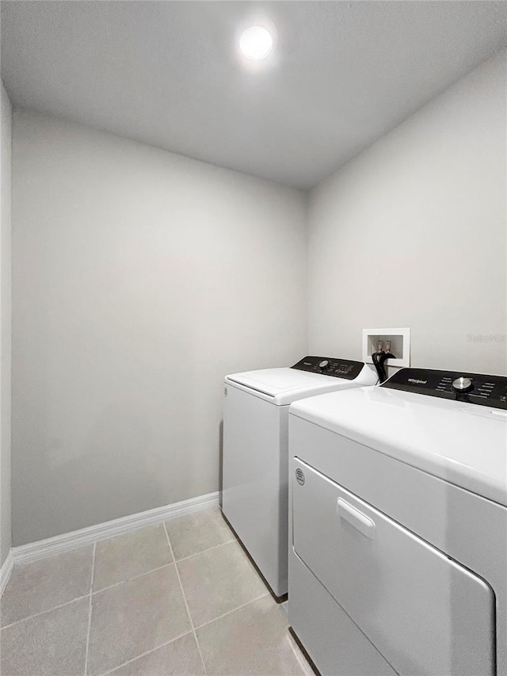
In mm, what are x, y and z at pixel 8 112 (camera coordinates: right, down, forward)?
(-1143, -1053, 1295)

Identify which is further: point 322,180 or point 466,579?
point 322,180

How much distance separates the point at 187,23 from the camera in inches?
39.0

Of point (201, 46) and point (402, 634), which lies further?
point (201, 46)

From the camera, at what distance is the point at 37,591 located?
47.4 inches

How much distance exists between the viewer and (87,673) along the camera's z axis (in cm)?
91

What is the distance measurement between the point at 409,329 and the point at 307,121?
47.5 inches

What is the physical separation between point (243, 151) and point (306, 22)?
0.74m

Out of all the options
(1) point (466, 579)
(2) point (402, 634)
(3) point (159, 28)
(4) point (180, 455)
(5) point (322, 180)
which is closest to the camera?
(1) point (466, 579)

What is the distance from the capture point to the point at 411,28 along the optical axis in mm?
1009

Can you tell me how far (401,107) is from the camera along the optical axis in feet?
4.43

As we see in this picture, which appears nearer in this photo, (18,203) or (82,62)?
(82,62)

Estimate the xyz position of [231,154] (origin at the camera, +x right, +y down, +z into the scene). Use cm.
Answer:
(-13, -113, 171)

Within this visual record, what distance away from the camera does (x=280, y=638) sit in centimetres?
102

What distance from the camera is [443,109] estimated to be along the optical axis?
126 cm

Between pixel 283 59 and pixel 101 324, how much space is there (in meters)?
1.47

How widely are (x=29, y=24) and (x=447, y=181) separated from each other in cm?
175

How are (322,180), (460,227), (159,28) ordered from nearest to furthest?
(159,28) < (460,227) < (322,180)

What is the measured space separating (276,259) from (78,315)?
1.31m

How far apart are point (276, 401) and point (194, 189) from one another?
4.69ft

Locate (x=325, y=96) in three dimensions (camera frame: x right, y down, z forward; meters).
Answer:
(0.34, -1.14, 1.30)

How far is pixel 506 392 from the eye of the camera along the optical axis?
2.98 ft

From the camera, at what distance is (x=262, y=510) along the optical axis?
1.22 meters
